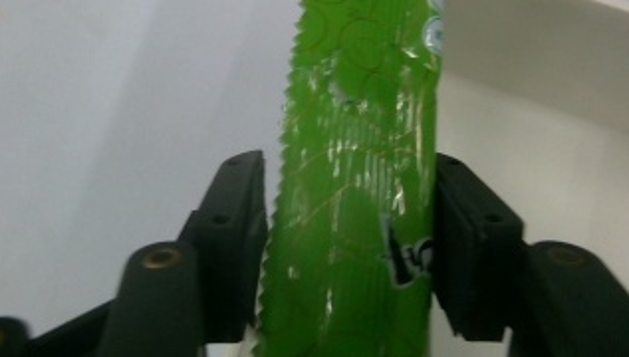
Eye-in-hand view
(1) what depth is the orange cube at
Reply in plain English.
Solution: No orange cube in view, so I can't say.
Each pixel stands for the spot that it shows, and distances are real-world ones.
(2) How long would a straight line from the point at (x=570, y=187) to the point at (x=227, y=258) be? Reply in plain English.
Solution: Around 205 mm, point to point.
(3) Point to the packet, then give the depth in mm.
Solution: (x=354, y=219), 82 mm
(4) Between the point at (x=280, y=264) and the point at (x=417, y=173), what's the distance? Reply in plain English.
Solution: It's about 32 mm.
